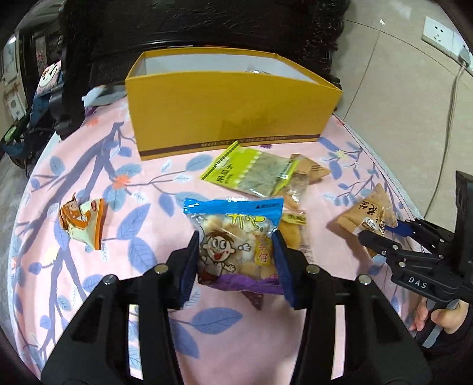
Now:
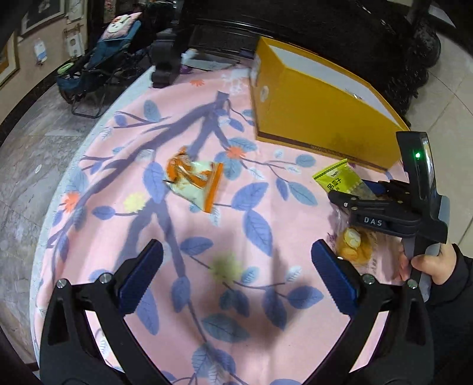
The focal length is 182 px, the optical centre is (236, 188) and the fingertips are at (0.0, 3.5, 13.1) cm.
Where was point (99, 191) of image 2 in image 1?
[27, 251]
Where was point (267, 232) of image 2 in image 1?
[150, 257]
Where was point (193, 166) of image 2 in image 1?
[79, 210]
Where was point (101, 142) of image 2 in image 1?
[25, 208]
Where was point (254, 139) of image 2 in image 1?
[140, 160]
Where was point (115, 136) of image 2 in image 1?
[33, 199]
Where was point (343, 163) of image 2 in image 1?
[236, 146]
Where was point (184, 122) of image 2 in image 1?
[78, 167]
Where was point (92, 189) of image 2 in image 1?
[22, 250]
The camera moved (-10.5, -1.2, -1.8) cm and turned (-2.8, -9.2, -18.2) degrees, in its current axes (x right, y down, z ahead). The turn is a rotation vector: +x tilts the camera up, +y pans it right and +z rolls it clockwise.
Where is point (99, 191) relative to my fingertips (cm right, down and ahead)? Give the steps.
Match in image 1: (27, 251)
Lens distortion: too large to triangulate
Depth ≈ 15.4 cm
Right of the camera ≈ -14.7 cm
Down from the camera ≈ 0.3 cm
From the fingertips = (right, down, depth) − fingertips = (-14.7, 0.3, 15.4) − (0.0, 3.5, 13.1) = (-14.7, -3.2, 2.3) cm
Between the fingers? no
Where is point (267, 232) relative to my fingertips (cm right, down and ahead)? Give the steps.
Match in image 1: (150, 257)
Lens distortion: too large to triangulate
Depth ≈ 18.9 cm
Right of the camera ≈ 3.3 cm
Down from the camera ≈ 4.8 cm
From the fingertips = (right, down, depth) − fingertips = (3.3, 4.8, 18.9) − (0.0, 3.5, 13.1) = (3.3, 1.3, 5.8) cm
Between the fingers? no
